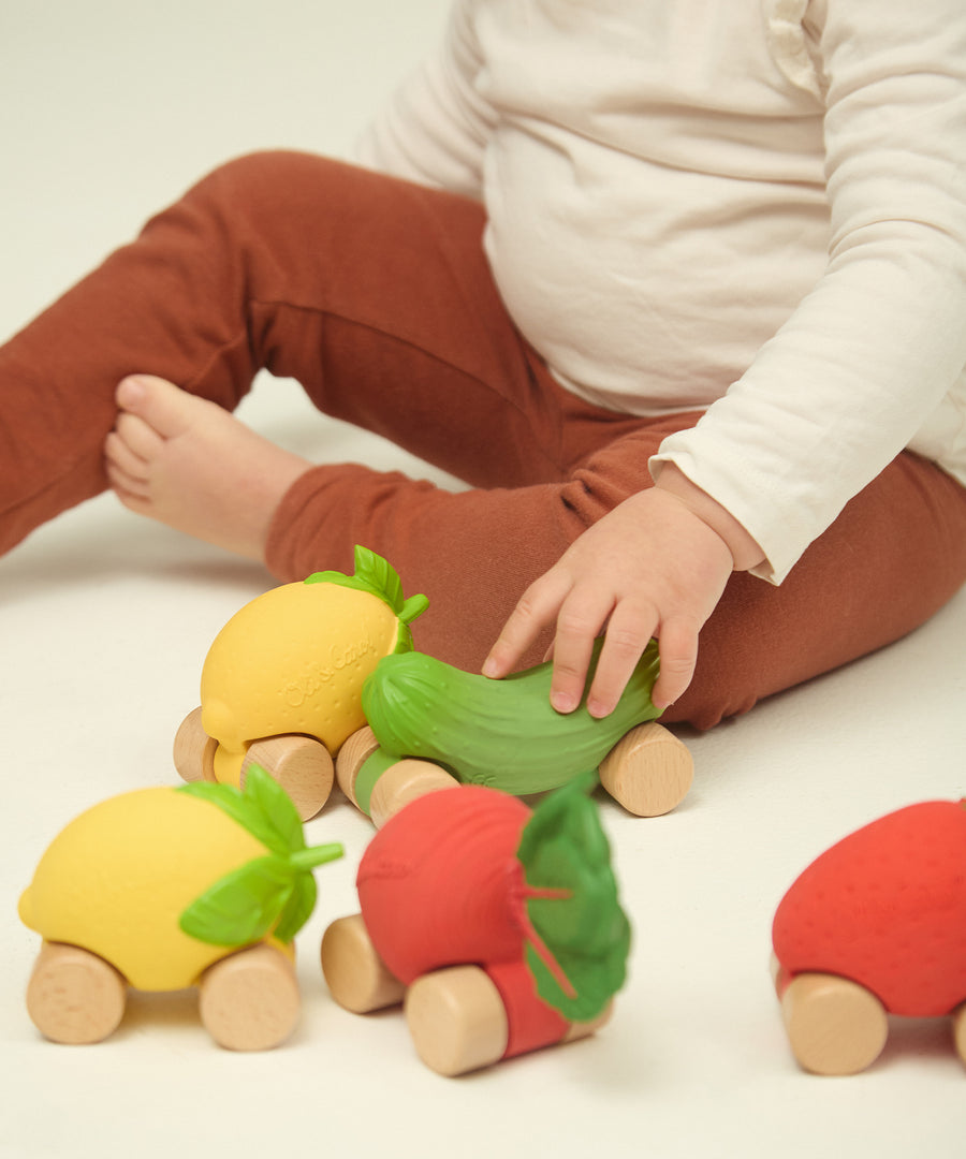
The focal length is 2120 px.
Q1. What's the distance from my viewpoint to the green cucumber body near (496, 721)?
A1. 74.7 cm

Q2. What's the distance from my viewpoint to the green leaf top near (573, 904)?
A2. 58.8 cm

Q3. What's the distance from my viewpoint to the yellow rubber lemon near (176, 878)?
A3. 62.4 cm

Q4. What's the distance from my viewpoint to the surface at (778, 118)?
A4. 90.1 cm

Q5. What's the distance from my viewpoint to the surface at (175, 420)?
A5. 97.5 cm

